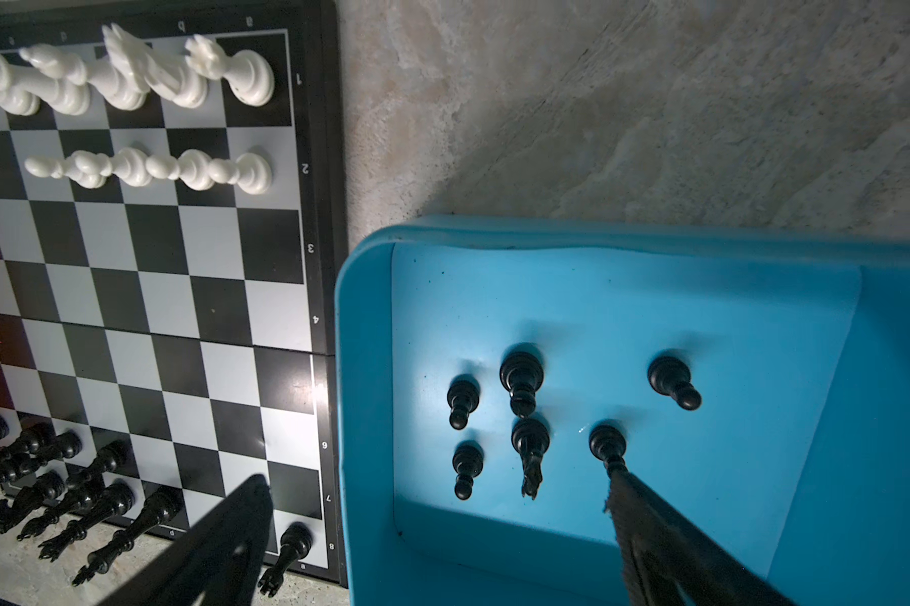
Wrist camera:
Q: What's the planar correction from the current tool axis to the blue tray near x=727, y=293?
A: 117 mm to the right and 28 mm up
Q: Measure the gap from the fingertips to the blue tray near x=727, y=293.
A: around 134 mm
